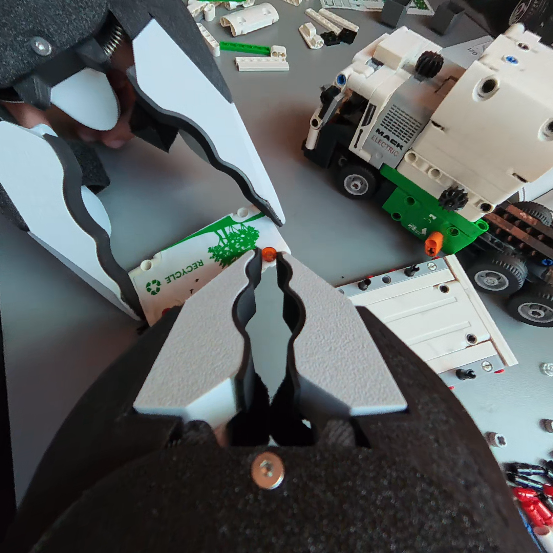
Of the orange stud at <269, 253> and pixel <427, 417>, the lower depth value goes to pixel <427, 417>.
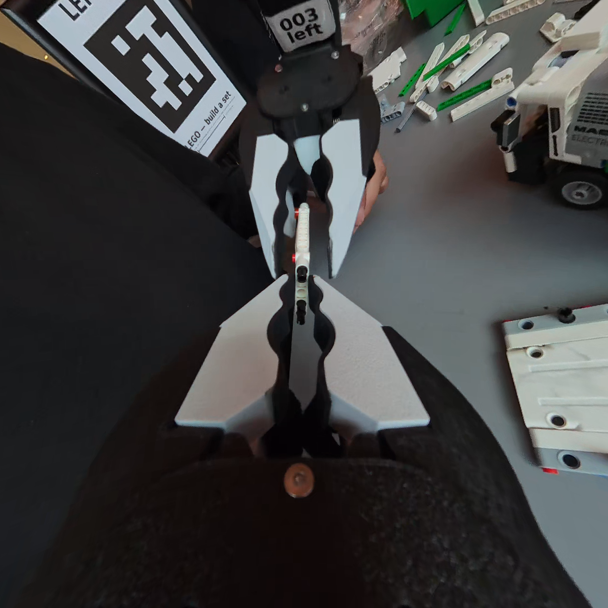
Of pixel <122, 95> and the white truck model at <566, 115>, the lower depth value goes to the white truck model at <566, 115>.
